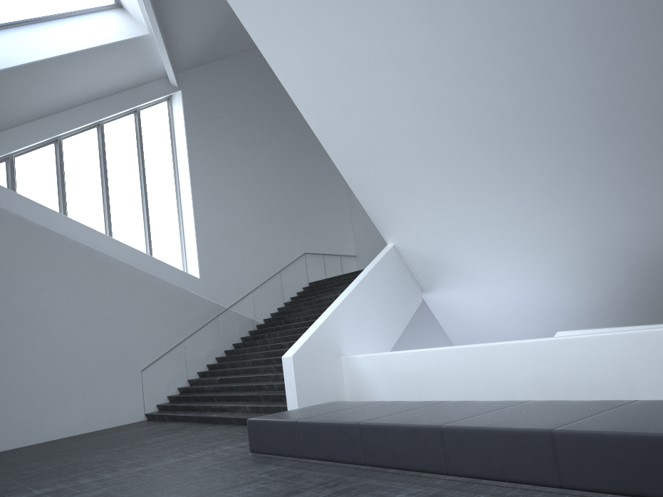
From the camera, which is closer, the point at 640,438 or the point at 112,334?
the point at 640,438

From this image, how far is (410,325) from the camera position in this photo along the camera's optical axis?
23.4 meters

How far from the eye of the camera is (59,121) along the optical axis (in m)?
15.9

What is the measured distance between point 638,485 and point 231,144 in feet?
59.7

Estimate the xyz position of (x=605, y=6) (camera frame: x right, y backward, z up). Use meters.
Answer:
(3.35, -7.71, 2.96)

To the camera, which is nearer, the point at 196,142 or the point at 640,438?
the point at 640,438

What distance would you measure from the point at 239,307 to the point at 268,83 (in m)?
8.58

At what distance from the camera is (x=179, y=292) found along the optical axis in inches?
709

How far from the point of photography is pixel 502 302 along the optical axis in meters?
15.9

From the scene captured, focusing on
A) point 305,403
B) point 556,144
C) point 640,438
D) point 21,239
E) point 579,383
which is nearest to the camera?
point 640,438

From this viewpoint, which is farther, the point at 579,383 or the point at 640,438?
the point at 579,383

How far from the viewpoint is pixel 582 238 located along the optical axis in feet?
38.8

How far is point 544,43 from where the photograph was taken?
28.4 ft

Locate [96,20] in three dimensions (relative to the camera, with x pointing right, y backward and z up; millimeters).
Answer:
(-5748, -15593, 5583)

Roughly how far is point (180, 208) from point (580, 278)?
1174 centimetres

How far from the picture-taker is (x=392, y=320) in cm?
1556

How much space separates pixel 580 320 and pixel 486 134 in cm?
593

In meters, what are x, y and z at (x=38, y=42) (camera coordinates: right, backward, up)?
(-6.44, -14.05, 4.54)

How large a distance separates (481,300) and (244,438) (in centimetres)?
819

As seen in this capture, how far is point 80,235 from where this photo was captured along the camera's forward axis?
15.8m

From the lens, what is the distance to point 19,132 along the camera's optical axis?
15016 mm

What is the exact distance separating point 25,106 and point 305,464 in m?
11.5

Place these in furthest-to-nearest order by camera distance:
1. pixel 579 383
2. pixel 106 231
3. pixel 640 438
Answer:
pixel 106 231 → pixel 579 383 → pixel 640 438
